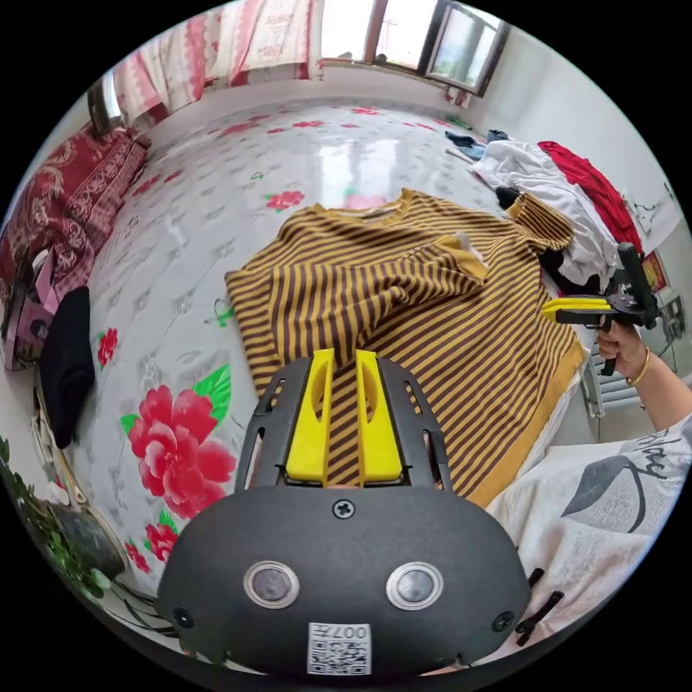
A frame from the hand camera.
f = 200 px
Can you tell me whether the surface at (352, 445) or the surface at (463, 330) is closer to the camera? -> The surface at (352, 445)
For this photo, is the surface at (198, 392) or the surface at (236, 283) closer to the camera? -> The surface at (198, 392)
Depth reading at the surface at (417, 357)? Round it. -> 9 inches
distance camera the surface at (197, 362)
Round it. -> 8 inches
Please tell me the depth of the surface at (377, 337) as seen from the camera. Round it. -> 9 inches
